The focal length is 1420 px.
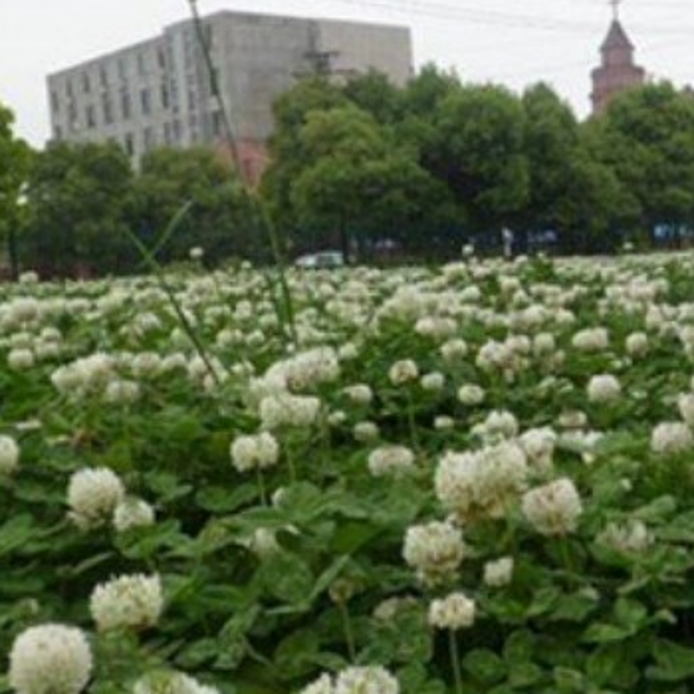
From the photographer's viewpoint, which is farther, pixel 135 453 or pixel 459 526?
pixel 135 453

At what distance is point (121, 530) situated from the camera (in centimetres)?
212

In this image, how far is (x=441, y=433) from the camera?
3114 mm

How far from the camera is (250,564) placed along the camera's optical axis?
2.15m

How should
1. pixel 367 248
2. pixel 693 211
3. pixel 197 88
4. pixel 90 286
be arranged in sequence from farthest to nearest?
1. pixel 197 88
2. pixel 693 211
3. pixel 367 248
4. pixel 90 286

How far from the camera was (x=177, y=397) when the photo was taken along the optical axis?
10.5 feet

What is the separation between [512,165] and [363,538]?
3226cm

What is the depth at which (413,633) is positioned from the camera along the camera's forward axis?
1859 mm

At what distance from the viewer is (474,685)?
5.90ft

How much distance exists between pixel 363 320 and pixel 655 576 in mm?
2919

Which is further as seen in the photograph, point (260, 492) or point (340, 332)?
point (340, 332)

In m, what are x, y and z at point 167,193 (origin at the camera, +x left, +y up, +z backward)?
(4.79, 4.11, -38.55)

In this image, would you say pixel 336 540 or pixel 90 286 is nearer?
pixel 336 540

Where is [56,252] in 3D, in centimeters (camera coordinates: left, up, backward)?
(725, 234, -3605)

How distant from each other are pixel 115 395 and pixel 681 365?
4.98 feet

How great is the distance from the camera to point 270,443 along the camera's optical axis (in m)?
2.43

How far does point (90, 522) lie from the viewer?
84.5 inches

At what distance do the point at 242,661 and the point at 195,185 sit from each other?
37364 mm

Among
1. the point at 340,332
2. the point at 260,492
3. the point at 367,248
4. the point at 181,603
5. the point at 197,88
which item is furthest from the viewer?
the point at 197,88

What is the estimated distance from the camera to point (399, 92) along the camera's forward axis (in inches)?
1491

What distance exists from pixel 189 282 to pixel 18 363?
4.75 metres

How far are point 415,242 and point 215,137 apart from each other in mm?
41666

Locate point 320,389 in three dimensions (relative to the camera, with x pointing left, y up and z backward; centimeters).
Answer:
(6, -9, -310)
